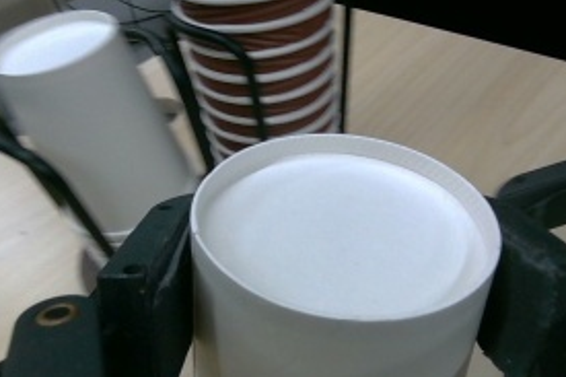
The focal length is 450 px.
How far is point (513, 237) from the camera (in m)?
0.081
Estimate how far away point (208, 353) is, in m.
0.083
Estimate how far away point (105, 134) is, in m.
0.193
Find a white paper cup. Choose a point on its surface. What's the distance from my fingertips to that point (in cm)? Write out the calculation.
Where the fingertips would meet: pixel (330, 221), depth ≈ 11.4 cm
White paper cup: pixel (348, 237), depth ≈ 8.5 cm
Ahead = object depth − fingertip depth = 8.5 − 11.4 = -2.9 cm
Right of the fingertips ≈ 0.1 cm
Down from the fingertips ≈ 0.1 cm
Straight-line distance = √(ahead² + right² + down²) = √((-2.9)² + 0.1² + 0.1²) = 2.9 cm
